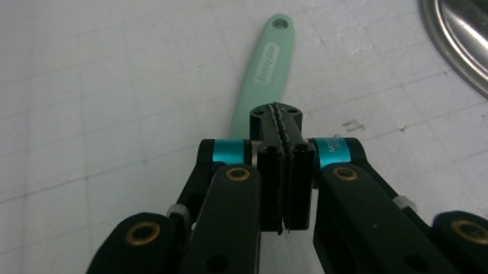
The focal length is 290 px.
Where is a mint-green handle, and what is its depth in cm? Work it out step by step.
Location: (265, 76)
Edge pixels: (247, 73), (283, 84)
Size in the image = √((283 - 247)² + (84 - 73)²) = 38 px
Actual size ≈ 1.8 cm
Depth = focal length × actual size / size in the image = 290 × 1.8 / 38 = 13.7 cm
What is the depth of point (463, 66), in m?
0.13
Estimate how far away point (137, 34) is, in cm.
15.0
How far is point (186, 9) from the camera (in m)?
0.16
